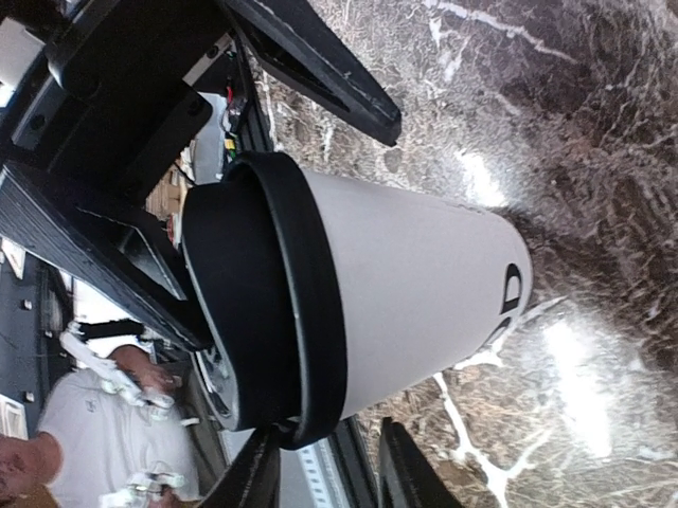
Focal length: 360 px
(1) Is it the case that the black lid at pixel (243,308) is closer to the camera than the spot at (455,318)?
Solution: Yes
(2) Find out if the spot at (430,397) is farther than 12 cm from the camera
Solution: Yes
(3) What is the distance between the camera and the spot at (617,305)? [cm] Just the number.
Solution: 10.5
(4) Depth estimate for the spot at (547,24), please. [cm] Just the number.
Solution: 11.6
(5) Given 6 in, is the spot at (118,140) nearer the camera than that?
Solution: Yes
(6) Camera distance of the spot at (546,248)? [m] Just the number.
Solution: 0.132
